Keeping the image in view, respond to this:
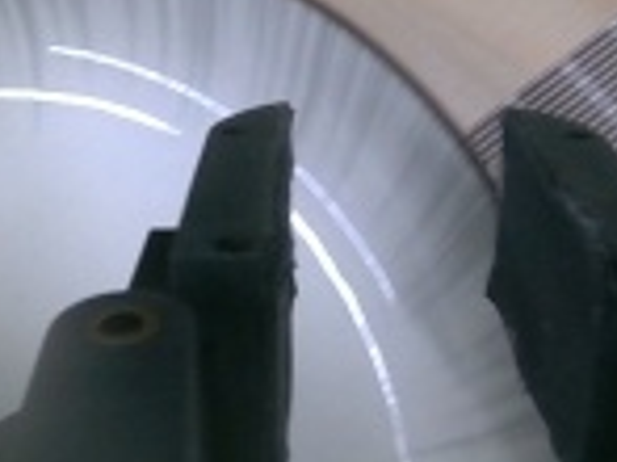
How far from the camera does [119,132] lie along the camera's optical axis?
0.503ft

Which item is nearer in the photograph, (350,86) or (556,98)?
(350,86)

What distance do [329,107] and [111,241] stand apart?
4.8 centimetres

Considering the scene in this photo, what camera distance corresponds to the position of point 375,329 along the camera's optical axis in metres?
0.123

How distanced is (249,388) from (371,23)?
5.00 inches

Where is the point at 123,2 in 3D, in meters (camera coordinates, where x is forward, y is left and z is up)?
(0.145, 0.030, 0.037)

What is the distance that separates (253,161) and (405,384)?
1.75 inches

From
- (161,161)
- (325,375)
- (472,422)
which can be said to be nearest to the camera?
(472,422)

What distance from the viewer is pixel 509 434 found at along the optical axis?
10.3cm

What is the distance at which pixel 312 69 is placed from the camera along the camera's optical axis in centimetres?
13.6

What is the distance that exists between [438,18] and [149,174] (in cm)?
6.8

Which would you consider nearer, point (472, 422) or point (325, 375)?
point (472, 422)

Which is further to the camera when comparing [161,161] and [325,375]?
[161,161]

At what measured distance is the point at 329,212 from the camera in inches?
5.21

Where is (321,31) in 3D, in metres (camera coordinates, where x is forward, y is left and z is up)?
(0.134, -0.002, 0.030)

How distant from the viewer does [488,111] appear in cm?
17.1

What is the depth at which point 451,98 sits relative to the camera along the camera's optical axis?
0.173 m

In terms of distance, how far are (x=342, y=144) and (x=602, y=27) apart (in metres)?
0.071

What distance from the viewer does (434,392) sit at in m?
0.112

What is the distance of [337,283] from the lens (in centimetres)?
13.0

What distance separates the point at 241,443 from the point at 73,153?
0.098 metres

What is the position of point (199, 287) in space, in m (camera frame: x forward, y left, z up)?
(0.069, 0.008, -0.004)

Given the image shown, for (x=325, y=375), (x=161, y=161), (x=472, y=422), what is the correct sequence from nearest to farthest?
(x=472, y=422) → (x=325, y=375) → (x=161, y=161)
